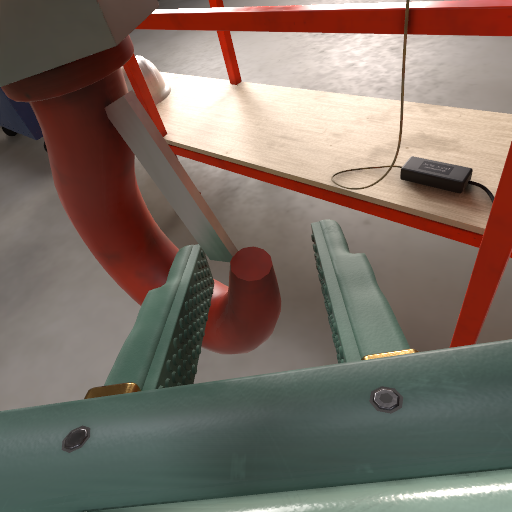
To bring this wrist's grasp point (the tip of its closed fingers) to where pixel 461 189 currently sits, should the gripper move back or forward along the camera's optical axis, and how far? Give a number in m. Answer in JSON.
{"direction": "forward", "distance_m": 0.572}

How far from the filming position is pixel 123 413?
65 millimetres

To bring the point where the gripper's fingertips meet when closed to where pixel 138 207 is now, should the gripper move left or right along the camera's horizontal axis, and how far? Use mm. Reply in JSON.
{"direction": "left", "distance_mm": 55}

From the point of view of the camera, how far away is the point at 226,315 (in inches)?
5.70

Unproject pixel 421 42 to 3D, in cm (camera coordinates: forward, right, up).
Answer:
(184.3, 81.0, 104.5)

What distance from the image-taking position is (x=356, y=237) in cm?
105.6

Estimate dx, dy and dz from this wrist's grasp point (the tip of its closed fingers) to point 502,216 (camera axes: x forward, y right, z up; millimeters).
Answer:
(262, 269, 43)

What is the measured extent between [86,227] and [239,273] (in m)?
0.081

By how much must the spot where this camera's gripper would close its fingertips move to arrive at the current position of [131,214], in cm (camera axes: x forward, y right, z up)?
(1.5, -5.7, 1.8)

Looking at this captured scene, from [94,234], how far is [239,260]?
7.8 cm

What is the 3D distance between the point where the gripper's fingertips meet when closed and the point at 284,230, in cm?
99.3

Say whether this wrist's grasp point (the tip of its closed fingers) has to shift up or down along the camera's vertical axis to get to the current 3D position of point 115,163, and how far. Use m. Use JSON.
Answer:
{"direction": "up", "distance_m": 0.031}

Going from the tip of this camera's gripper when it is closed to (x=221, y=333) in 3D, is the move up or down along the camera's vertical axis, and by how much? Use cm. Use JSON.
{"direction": "down", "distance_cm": 3.3}

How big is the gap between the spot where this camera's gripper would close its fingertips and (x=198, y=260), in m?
0.026

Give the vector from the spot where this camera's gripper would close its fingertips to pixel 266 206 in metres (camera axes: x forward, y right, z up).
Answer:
(1.083, 0.033, 0.162)

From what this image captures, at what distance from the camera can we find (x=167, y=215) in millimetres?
1320

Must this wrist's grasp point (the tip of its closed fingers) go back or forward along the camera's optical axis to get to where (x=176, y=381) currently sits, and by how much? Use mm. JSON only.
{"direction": "back", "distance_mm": 55}

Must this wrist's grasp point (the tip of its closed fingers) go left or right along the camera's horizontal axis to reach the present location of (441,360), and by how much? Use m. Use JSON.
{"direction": "right", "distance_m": 0.028}

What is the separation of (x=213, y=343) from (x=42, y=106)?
11.1cm

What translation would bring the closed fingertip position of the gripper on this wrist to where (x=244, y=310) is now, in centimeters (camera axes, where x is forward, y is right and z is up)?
(-2.0, -0.6, -2.0)
